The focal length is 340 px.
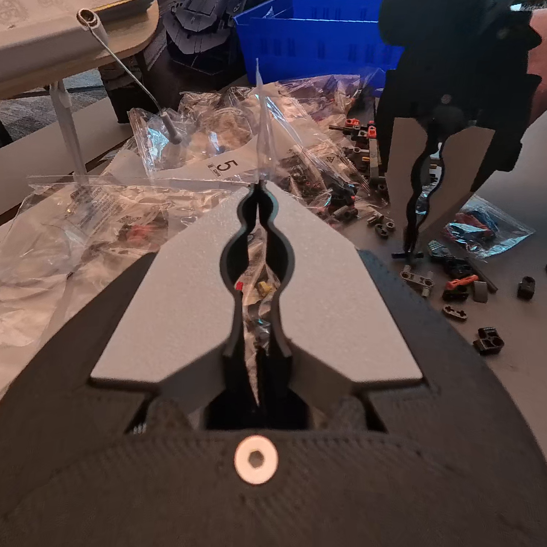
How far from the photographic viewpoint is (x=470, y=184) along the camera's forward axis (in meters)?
0.224

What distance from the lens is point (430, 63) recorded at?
0.678ft

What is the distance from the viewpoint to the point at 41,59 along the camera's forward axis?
18.0cm

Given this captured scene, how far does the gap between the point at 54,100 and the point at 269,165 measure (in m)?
0.185

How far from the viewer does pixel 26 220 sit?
32.9cm

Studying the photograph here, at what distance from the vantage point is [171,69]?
440 mm

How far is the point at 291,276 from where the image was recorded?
0.089 m

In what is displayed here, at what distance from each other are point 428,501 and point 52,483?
0.165 ft

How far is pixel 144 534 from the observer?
0.156 ft

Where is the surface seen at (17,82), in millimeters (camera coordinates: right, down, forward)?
(-154, -116, 183)

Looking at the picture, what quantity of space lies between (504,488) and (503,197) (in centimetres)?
33.6

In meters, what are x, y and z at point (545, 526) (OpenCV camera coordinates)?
(0.036, 0.033, 0.054)

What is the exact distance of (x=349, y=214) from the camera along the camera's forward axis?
31.0 centimetres

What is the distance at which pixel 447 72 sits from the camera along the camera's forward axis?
0.203 metres

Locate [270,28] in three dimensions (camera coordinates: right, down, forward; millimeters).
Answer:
(-4, -358, 445)
